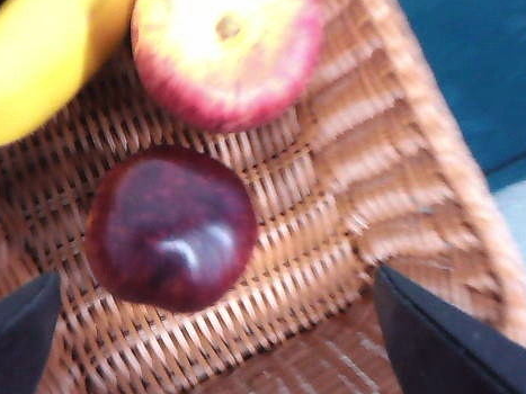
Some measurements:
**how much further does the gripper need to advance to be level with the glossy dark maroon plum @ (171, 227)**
About 0.037 metres.

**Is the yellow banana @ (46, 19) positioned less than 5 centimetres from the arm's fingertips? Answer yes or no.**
No.

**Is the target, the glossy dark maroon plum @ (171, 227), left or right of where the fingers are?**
Left.

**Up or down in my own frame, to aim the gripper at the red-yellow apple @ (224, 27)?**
Up.

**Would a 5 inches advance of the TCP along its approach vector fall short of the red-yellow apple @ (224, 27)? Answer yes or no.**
No.

